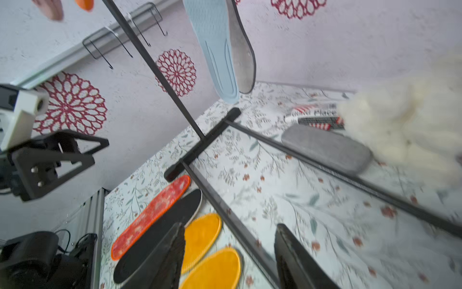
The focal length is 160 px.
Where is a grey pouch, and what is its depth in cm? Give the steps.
Position in the image: (329, 147)
Edges: (320, 162), (332, 132)
Size in pixels = √((332 − 320)² + (162 − 132)²) = 32 px
Physical size ≈ 6.0 cm
Distance = focal length × physical size ÷ size in pixels = 160 × 6.0 ÷ 32 = 30.0 cm
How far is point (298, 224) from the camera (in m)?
0.266
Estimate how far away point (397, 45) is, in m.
0.348
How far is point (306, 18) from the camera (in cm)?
43.7
